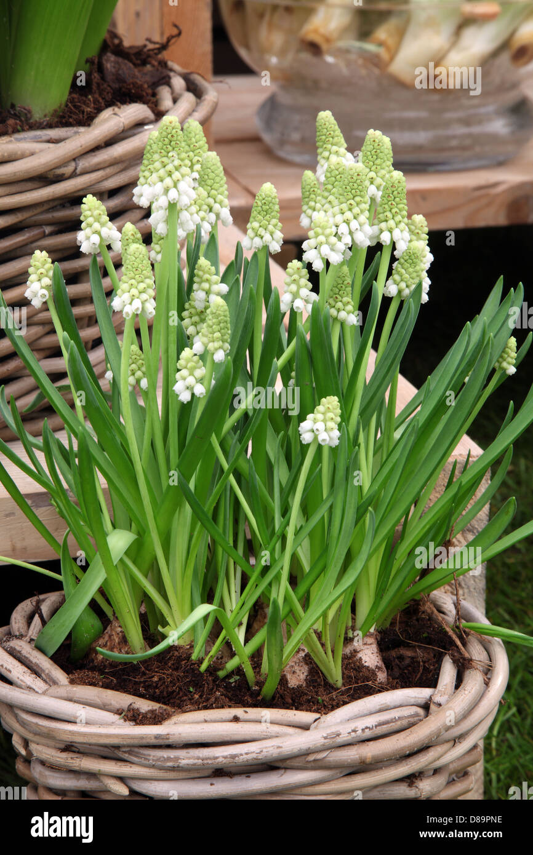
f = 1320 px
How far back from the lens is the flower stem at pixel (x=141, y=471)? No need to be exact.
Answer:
The estimated depth of the flower stem at pixel (x=141, y=471) from the camera is 66cm.
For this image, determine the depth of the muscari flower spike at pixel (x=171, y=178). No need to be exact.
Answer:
The z-distance from the camera to the muscari flower spike at pixel (x=171, y=178) is 62cm.
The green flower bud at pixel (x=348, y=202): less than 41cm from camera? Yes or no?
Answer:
No.
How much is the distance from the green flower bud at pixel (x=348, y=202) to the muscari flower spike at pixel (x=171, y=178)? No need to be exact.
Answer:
The distance from the green flower bud at pixel (x=348, y=202) to the muscari flower spike at pixel (x=171, y=178) is 9cm.
